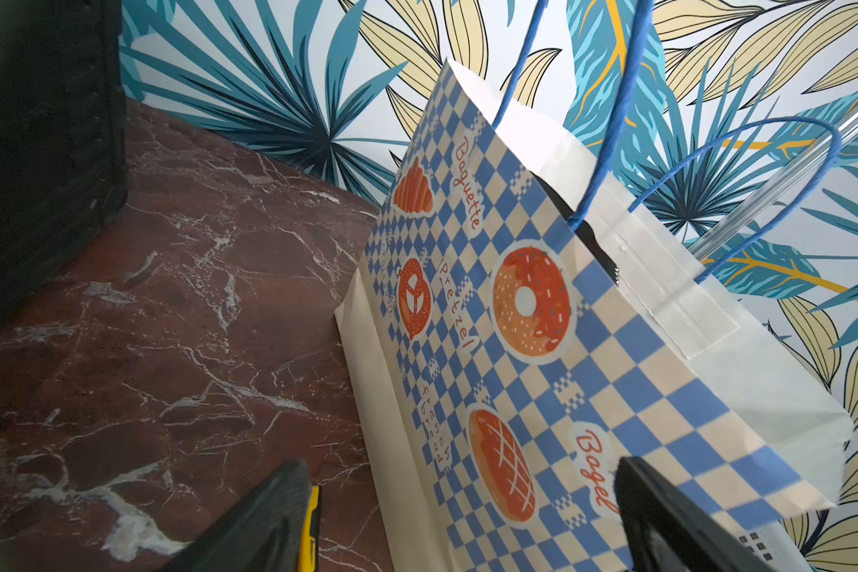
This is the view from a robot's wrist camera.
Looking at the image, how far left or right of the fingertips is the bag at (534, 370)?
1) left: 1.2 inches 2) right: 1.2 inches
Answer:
2
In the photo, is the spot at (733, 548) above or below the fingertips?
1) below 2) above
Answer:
1
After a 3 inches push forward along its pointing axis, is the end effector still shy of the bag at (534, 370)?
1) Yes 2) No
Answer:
2
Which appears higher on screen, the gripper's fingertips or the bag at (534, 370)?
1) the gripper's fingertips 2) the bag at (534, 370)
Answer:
2
